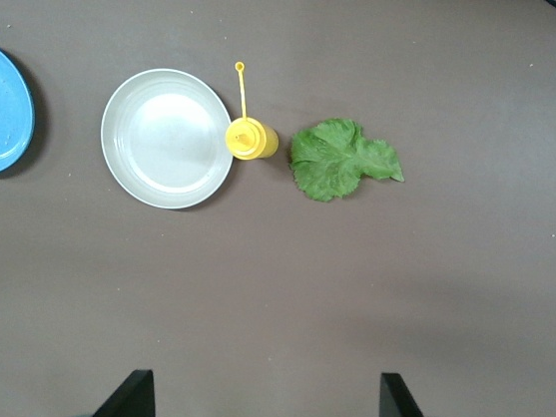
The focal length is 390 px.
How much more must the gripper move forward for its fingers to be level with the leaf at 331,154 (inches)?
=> 16.5 in.
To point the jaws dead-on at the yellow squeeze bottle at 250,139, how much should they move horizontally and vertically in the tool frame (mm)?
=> Left by 37 mm; up by 141 mm.
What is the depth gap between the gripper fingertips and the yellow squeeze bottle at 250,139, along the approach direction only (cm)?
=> 28.5 cm.
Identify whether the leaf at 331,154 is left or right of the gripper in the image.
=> Right.
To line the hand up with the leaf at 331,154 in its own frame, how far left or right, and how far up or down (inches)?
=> Right by 2.6 in; up by 5.5 in.
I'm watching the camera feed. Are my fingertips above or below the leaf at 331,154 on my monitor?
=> Below.
